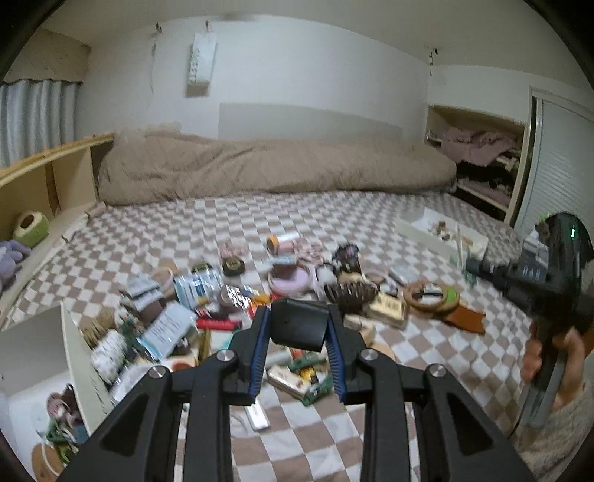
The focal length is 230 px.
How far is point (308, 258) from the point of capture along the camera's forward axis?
53.6 centimetres

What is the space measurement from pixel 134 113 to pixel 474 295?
157.1cm

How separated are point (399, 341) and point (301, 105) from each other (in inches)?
47.28

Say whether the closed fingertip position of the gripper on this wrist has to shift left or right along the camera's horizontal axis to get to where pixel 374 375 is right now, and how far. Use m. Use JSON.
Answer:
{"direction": "right", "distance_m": 0.028}

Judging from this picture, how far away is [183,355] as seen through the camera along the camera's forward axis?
290 millimetres

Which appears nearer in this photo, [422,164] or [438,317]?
[438,317]

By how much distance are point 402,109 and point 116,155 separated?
1673mm

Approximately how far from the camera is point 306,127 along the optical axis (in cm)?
112.2

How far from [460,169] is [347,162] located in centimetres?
94.4

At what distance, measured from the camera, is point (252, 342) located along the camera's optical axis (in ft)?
0.291

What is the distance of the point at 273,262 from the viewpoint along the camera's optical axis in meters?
0.461

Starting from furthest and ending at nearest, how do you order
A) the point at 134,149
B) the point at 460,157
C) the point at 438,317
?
the point at 460,157 → the point at 134,149 → the point at 438,317

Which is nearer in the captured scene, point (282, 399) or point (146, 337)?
point (282, 399)

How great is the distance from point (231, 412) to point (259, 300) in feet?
0.695

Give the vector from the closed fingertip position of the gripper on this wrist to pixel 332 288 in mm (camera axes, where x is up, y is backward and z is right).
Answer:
(-23, -253, 66)

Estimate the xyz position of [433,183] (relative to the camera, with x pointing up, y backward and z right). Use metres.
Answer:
(0.402, -1.068, 0.779)

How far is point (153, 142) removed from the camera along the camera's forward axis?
738mm

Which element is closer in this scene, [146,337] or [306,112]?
[146,337]

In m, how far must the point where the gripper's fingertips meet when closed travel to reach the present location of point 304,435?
0.197

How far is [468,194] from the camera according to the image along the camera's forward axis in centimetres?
112.7

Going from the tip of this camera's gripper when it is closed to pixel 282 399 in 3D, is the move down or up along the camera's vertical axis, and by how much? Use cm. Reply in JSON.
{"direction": "down", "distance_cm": 15.2}

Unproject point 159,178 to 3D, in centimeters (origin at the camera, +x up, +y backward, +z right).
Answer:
(30.3, -75.1, -53.2)

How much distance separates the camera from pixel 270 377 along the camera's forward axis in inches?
10.47

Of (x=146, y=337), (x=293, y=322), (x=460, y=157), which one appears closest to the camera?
(x=293, y=322)

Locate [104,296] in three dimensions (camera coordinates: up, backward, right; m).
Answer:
(-0.088, -0.352, -0.399)

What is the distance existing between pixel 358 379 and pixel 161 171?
95.1 centimetres

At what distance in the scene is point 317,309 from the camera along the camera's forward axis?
11.1cm
